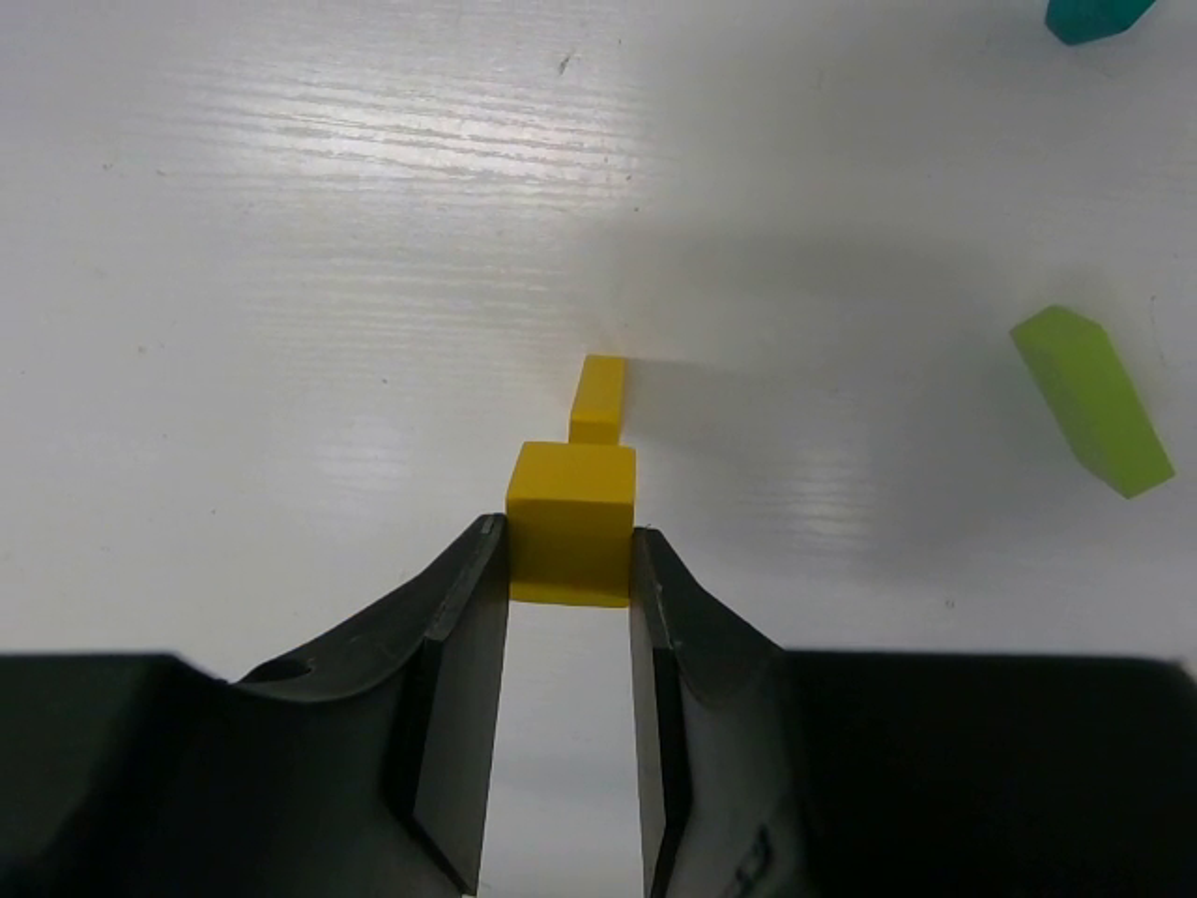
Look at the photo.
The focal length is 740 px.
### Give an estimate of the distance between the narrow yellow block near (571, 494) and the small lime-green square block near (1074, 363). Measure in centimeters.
I get 13.6 cm.

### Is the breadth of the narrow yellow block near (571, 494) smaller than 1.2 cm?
no

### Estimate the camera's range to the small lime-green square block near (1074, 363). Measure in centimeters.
Around 18.4 cm.

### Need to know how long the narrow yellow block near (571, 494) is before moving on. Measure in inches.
Around 1.3 in, longest side.

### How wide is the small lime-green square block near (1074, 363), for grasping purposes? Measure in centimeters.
I'd put it at 2.3 cm.

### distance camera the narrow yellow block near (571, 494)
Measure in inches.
It's 5.6 in away.

